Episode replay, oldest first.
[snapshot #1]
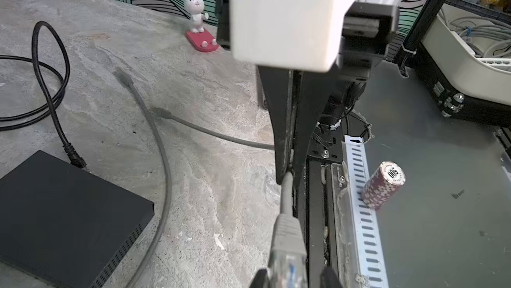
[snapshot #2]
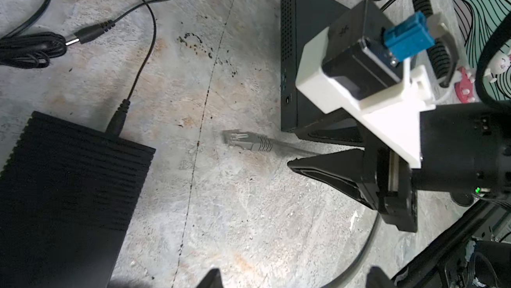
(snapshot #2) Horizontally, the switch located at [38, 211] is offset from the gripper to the left.
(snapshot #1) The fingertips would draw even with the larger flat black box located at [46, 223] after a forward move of 148 millimetres.
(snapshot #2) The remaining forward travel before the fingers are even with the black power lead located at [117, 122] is 99 millimetres.
